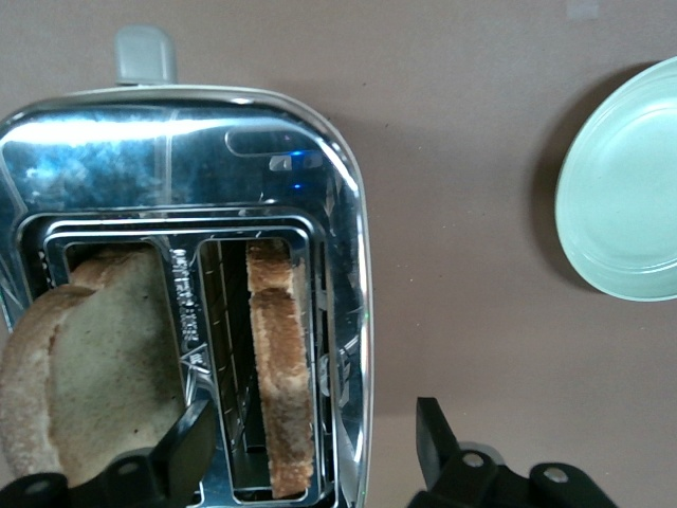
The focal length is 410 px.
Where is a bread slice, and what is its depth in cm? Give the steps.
Position in the image: (276, 291)
Opposite edges: (257, 370), (307, 366)
Span in pixels = sqrt((307 - 257)**2 + (370 - 366)**2) = 50 px
Real span ~ 2.0 cm
Depth = focal length * real span / span in pixels = 410 * 2.0 / 50 = 16.4 cm
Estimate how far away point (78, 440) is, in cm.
14.5
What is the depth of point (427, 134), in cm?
32.7
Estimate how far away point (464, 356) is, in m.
0.395
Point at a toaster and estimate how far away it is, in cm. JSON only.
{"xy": [191, 171], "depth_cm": 14.9}
